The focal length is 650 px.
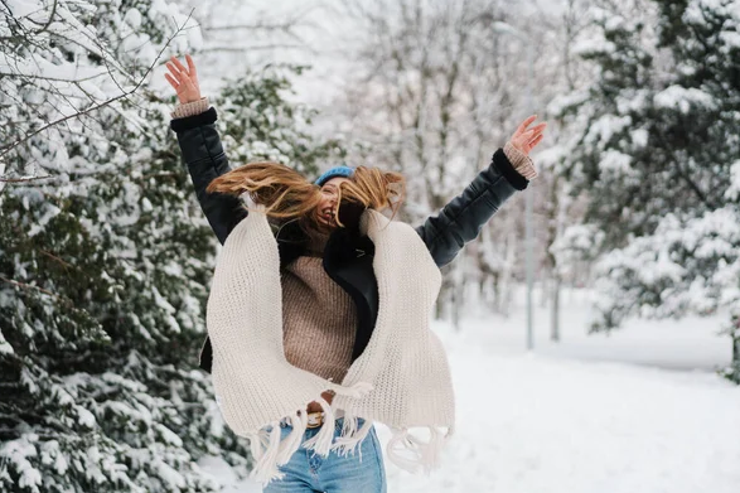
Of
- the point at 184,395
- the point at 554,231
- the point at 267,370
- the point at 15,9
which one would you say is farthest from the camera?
the point at 554,231

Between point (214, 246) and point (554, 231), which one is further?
point (554, 231)

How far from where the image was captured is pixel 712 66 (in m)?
10.1

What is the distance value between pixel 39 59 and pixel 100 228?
157cm

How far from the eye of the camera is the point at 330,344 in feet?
6.83

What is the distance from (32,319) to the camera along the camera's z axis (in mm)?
3711

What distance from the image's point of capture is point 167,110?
3.77 metres

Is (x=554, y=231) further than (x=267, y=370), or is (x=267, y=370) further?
(x=554, y=231)

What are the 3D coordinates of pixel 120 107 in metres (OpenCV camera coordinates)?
(-1.24, -0.69, 3.21)

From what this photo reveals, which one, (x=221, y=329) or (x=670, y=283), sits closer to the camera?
(x=221, y=329)

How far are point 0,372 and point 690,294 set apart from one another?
946 centimetres

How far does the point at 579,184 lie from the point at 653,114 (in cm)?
173

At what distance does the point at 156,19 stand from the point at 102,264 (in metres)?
1.48

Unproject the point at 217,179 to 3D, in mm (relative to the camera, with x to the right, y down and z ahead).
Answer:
(-477, -209, 2017)

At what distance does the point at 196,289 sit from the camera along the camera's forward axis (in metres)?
4.80

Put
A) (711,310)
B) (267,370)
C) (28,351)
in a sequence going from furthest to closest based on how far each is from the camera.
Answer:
(711,310) > (28,351) > (267,370)

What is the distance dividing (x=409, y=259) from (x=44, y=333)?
255 cm

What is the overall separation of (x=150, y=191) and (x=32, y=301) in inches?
38.7

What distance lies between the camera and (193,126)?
7.08 feet

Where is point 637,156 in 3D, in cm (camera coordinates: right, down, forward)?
(462, -155, 1120)

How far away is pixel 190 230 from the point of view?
458 cm

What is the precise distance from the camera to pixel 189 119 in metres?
2.15

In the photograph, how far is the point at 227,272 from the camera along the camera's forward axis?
79.7 inches
